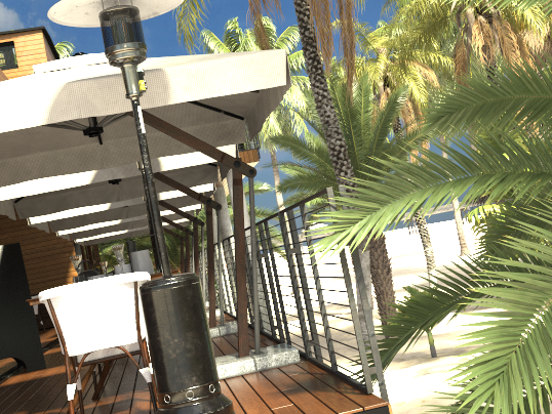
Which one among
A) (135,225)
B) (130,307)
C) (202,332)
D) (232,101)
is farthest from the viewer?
(135,225)

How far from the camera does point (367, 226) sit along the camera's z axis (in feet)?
13.7

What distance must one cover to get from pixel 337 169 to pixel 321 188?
2408mm

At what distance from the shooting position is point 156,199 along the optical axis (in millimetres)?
4590

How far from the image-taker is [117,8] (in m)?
4.54

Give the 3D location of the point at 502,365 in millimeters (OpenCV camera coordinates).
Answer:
(671, 469, 2703)

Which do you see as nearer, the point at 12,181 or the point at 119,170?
the point at 12,181

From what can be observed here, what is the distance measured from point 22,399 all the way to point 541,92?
464 centimetres

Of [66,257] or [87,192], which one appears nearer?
[87,192]

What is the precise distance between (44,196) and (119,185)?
851 mm

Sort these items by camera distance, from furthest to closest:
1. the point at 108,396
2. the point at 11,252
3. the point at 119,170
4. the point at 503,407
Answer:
the point at 11,252
the point at 119,170
the point at 108,396
the point at 503,407

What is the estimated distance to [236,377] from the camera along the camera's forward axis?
5.90 metres

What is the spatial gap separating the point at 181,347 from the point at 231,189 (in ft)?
61.3

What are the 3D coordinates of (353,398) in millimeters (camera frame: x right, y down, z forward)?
(364, 893, 4303)

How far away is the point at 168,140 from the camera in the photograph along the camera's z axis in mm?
7476

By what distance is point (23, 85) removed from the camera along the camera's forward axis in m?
5.32

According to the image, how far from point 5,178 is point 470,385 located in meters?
5.46

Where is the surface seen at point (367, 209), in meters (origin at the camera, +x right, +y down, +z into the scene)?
(0.43, 0.01, 4.26)

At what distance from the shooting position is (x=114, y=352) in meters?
5.56

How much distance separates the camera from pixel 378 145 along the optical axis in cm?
2080

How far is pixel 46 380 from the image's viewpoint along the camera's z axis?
27.6 ft

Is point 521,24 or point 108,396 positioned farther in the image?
point 521,24

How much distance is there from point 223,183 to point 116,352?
864 inches
